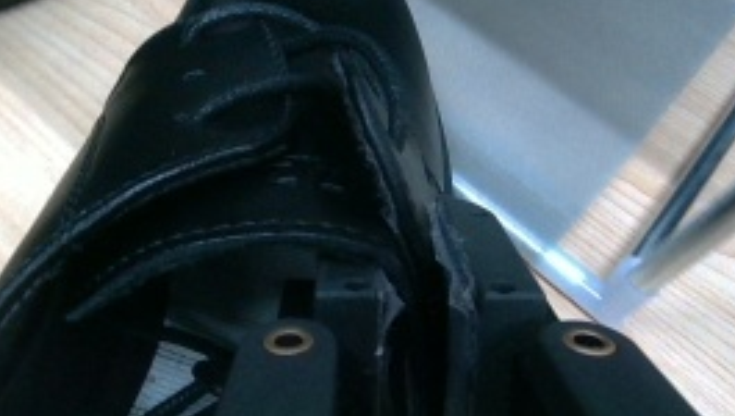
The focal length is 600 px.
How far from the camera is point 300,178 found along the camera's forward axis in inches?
3.90

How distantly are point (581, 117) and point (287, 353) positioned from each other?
22.5 centimetres

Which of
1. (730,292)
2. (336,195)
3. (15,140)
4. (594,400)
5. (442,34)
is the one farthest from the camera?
(442,34)

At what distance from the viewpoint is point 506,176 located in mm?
239

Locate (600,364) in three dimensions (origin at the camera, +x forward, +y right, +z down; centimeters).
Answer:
(6.9, 2.6, 1.8)

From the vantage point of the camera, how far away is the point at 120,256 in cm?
9.3

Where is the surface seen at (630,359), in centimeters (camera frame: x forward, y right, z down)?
(7.0, 3.0, 1.8)

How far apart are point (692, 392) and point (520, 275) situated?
16.1 cm

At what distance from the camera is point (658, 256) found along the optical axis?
181mm

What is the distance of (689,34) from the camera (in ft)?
1.007

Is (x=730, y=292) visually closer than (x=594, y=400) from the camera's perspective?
No

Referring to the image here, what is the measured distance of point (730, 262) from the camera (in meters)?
0.241

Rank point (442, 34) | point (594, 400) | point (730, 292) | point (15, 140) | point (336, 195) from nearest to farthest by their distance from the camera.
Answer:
point (594, 400) < point (336, 195) < point (15, 140) < point (730, 292) < point (442, 34)

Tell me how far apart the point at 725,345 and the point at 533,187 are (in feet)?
0.290

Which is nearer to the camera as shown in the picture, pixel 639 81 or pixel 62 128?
pixel 62 128

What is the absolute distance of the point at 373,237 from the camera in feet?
0.303

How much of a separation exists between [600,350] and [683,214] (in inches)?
7.60

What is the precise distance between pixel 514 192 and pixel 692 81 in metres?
0.122

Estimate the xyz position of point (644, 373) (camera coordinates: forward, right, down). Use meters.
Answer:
(0.068, 0.031, 0.018)

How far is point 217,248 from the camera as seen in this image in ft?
0.297

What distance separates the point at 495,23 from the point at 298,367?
24.9cm

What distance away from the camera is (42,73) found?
0.738 ft

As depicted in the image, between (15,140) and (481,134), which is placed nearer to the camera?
(15,140)
